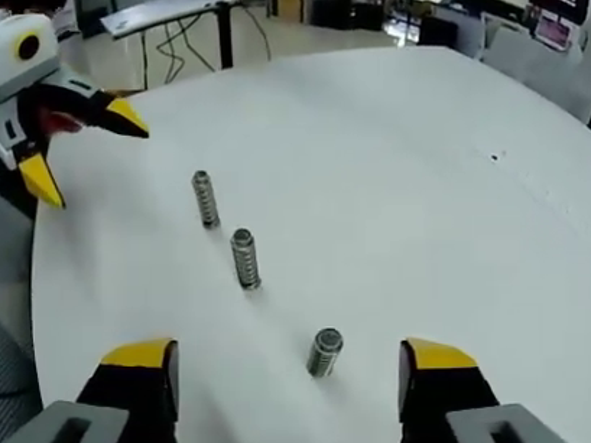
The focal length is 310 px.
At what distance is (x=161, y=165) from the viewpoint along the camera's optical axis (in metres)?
0.348

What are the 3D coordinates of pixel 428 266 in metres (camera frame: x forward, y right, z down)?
(0.252, 0.118, 0.040)

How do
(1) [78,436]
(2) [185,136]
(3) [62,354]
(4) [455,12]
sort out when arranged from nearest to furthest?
1. (1) [78,436]
2. (3) [62,354]
3. (2) [185,136]
4. (4) [455,12]

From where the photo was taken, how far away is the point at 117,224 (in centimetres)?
27.8

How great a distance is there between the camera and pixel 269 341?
0.204 meters

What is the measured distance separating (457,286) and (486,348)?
0.205 ft

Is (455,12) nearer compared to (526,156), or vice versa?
(526,156)

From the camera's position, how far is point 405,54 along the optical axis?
749mm

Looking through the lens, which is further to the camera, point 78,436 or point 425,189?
point 425,189

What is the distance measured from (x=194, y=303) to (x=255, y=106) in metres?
0.345

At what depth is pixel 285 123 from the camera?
0.421m

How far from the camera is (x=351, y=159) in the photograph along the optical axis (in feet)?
1.192

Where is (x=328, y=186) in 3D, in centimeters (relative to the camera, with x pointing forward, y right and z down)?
(32.3, 3.6, -3.7)

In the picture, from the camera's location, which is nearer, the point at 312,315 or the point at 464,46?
the point at 312,315

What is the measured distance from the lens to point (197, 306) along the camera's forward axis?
8.68 inches

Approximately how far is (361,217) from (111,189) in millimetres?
284

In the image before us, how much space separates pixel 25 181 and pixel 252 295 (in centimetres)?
19.7

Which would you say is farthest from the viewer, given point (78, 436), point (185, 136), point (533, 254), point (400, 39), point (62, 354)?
point (400, 39)

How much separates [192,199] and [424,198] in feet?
0.814

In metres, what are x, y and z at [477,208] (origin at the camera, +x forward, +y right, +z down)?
(0.308, 0.210, -0.014)

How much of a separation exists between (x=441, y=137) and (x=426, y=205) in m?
0.175

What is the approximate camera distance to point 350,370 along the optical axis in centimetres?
18.9

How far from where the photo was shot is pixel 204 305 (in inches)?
8.74
